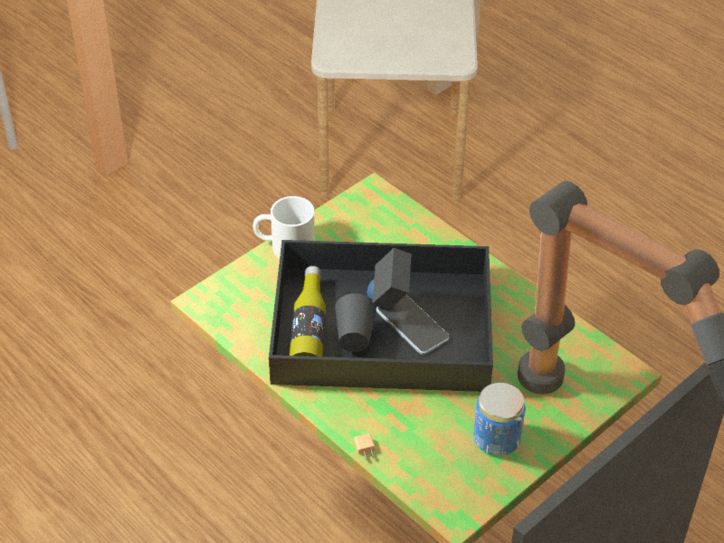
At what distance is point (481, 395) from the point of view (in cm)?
236.9

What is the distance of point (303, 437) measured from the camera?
3.375 metres

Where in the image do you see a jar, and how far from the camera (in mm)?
(499, 419), 2342 mm

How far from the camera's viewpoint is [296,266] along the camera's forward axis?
2.721 m

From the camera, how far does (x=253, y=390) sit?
3.477m

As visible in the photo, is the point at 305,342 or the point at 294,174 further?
the point at 294,174

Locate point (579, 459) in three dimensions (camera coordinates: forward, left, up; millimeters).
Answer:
(3335, -524, -452)

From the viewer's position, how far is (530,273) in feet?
12.359

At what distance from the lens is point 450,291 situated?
2.684 m

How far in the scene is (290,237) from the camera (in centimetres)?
269.3

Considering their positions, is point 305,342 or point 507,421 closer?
point 507,421

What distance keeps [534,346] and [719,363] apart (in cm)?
37.7

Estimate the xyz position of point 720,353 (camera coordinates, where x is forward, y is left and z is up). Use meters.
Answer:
(2.171, -0.562, -0.128)

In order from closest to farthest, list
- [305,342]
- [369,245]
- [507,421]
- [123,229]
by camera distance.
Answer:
[507,421] → [305,342] → [369,245] → [123,229]

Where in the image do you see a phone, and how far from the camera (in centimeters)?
[414, 325], 261.2 centimeters

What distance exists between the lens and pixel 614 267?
3786 mm

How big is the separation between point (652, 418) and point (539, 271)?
0.309m

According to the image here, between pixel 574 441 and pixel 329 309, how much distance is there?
1.753 feet

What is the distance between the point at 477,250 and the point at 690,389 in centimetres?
56.0
